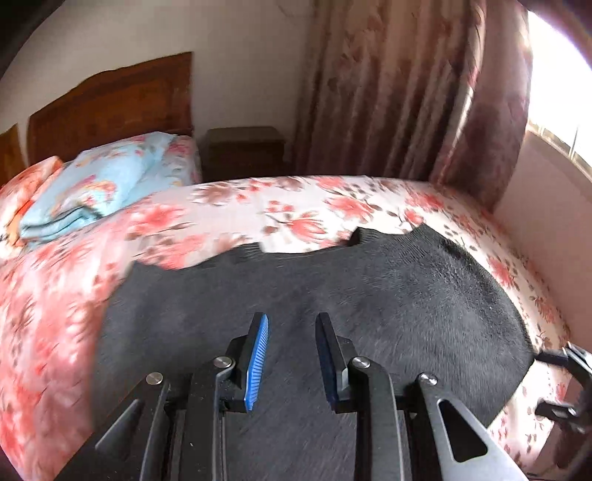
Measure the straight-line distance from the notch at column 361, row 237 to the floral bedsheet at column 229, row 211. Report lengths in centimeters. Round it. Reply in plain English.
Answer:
Straight-line distance, the notch at column 361, row 237 to the floral bedsheet at column 229, row 211: 18 cm.
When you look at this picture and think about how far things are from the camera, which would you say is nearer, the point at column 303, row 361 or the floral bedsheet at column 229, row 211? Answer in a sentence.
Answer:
Between the point at column 303, row 361 and the floral bedsheet at column 229, row 211, the one that comes first in depth is the point at column 303, row 361.
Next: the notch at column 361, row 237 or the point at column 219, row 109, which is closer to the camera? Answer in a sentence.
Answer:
From the camera's viewpoint, the closer of the notch at column 361, row 237 and the point at column 219, row 109 is the notch at column 361, row 237.
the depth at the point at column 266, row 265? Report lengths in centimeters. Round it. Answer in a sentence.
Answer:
In this image, the depth of the point at column 266, row 265 is roughly 21 cm.
